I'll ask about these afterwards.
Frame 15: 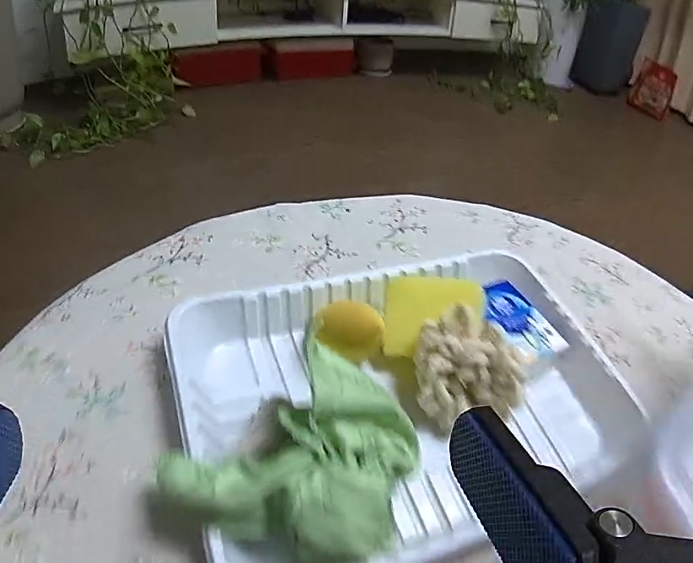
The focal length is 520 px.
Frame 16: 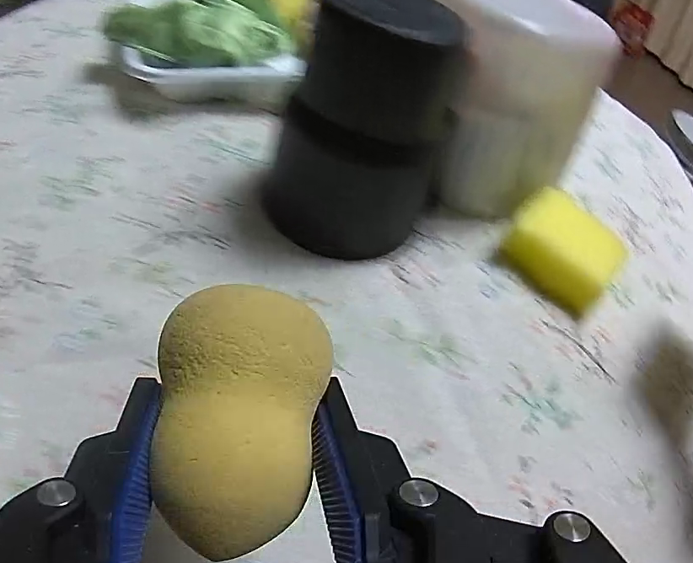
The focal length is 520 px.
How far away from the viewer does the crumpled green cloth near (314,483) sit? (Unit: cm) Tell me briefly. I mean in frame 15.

Somewhere near 20.5 cm.

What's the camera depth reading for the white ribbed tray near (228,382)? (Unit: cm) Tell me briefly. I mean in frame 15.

It's 30.6 cm away.

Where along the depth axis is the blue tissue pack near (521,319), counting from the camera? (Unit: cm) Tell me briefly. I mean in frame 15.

That's 34.4 cm.

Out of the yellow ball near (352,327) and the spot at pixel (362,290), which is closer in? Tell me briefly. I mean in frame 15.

The yellow ball near (352,327), I think.

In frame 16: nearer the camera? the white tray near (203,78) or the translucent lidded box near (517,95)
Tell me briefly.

The translucent lidded box, it seems.

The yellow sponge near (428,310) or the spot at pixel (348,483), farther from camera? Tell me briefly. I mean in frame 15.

The yellow sponge near (428,310) is further away.

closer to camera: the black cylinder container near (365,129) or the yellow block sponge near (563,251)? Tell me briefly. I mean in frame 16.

The black cylinder container, I think.

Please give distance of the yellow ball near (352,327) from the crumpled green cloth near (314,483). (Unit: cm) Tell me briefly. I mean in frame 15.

Approximately 12.0 cm.

